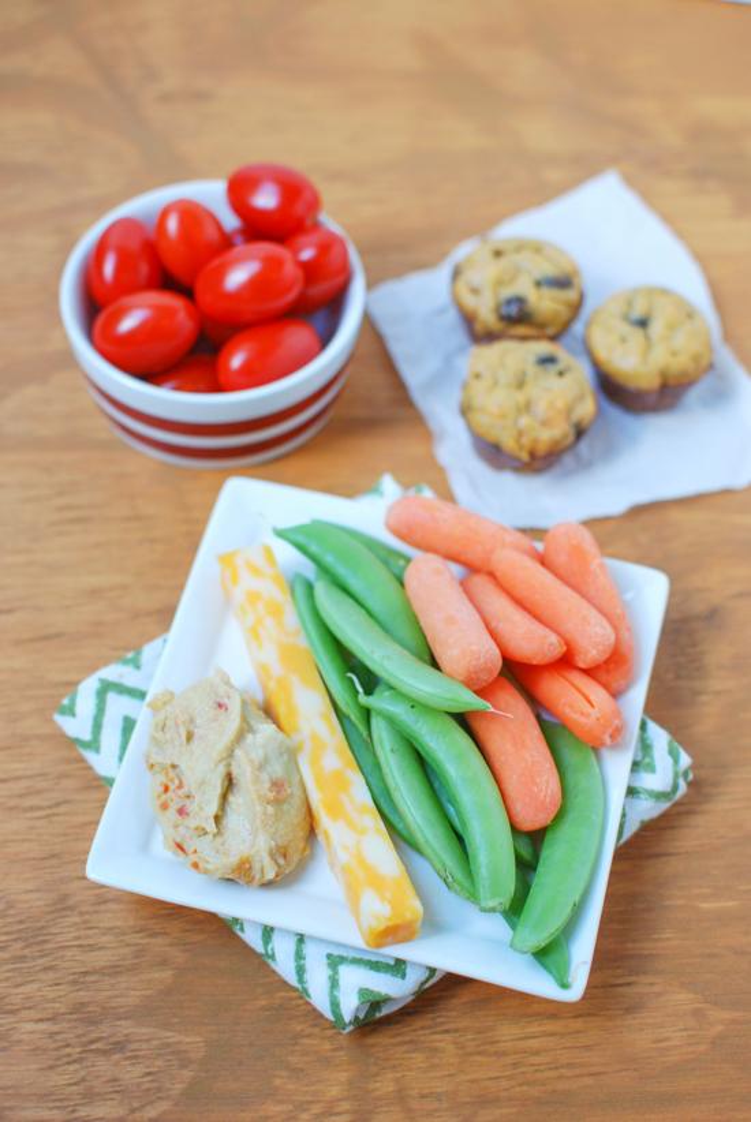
Operator: Camera-wise, the pile of tomato @ (217, 287) or the green snap pea pod @ (565, 844), which is closer?
Robot: the green snap pea pod
Operator: What distance separates the marbled cheese stick @ (321, 751) from the camera? (in cm)
Robot: 44.2 centimeters
Operator: Please estimate how far the pile of tomato @ (217, 287) lies from the white square plate @ (316, 883). (in cm)
Robot: 17.8 centimeters
Operator: Estimate the camera's range to the spot at pixel (238, 836). (in cm)
Robot: 42.1 centimeters
Operator: the white cloth napkin @ (290, 950) vs the red and white striped bowl @ (210, 411), which is further away
Robot: the red and white striped bowl
Operator: The white square plate @ (316, 883): less than 30 centimeters from camera?
Robot: no
Operator: Nearer to camera: the spot at pixel (434, 565), or the spot at pixel (594, 45)?
Robot: the spot at pixel (434, 565)
Operator: What's the camera depth reading for the spot at pixel (78, 180)? (in cm)
Robot: 60.0 centimeters
